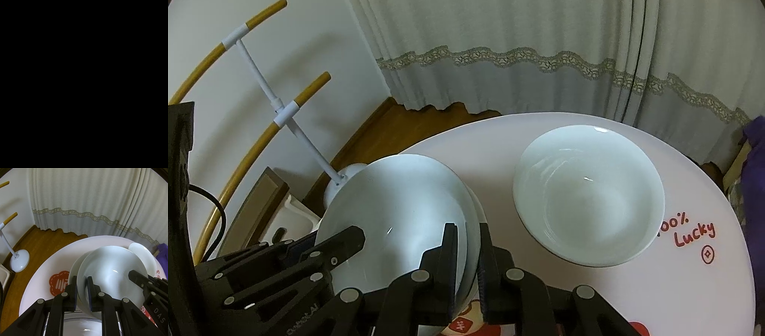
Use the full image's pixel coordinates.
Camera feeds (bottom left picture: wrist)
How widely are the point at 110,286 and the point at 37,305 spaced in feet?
0.451

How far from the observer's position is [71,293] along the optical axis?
79 millimetres

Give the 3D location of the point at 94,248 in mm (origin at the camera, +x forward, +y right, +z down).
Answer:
(269, 35, -13)

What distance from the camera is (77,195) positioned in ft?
2.581

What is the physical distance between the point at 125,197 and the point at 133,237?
1.868 feet

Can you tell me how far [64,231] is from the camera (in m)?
1.259

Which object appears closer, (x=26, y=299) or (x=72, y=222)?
(x=26, y=299)

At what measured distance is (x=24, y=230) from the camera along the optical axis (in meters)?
1.082

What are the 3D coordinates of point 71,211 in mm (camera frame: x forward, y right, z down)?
(973, -155, -545)

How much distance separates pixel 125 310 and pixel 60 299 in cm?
6.2

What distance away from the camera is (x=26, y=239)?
112.5 cm

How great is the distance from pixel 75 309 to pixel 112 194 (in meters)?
0.984

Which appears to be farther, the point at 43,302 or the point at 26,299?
the point at 26,299

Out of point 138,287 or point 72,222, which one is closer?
point 138,287

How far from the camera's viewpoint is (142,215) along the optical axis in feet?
2.362

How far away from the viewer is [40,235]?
1.218 meters

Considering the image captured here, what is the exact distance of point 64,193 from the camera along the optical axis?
0.779 meters
